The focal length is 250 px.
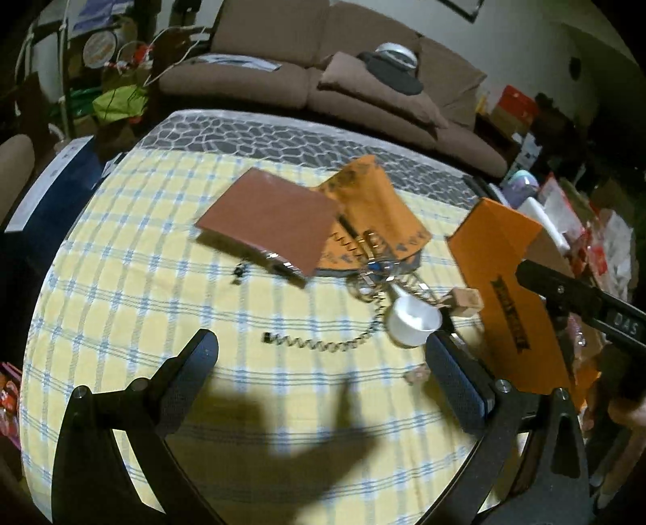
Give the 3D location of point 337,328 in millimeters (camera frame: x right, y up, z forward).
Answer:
(15, -57, 205)

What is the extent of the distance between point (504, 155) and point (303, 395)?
170.8 cm

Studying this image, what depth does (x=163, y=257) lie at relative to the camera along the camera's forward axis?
0.636 feet

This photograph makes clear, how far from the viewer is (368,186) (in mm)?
266

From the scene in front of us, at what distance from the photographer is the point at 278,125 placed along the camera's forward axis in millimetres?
422

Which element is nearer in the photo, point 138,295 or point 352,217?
point 138,295

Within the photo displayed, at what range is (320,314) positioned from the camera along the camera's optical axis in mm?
208

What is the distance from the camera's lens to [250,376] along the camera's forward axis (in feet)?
0.523

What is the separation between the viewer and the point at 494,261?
0.824 ft

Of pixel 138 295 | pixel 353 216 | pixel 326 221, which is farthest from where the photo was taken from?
pixel 353 216

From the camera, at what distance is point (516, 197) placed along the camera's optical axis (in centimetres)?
55.5

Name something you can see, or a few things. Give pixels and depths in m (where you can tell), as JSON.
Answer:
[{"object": "orange bag", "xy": [372, 202], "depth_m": 0.268}, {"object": "brown notebook", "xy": [271, 218], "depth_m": 0.227}, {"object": "spring cord", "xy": [319, 343]}, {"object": "cup", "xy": [414, 319], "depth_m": 0.199}]

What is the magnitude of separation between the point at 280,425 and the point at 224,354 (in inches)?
2.56

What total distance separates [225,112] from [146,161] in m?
0.224

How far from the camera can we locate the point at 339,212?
0.910ft

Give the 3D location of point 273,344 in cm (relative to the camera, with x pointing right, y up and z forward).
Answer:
(-3.5, -6.4, 18.0)

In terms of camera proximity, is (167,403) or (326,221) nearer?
(167,403)

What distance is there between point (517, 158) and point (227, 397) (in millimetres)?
2280
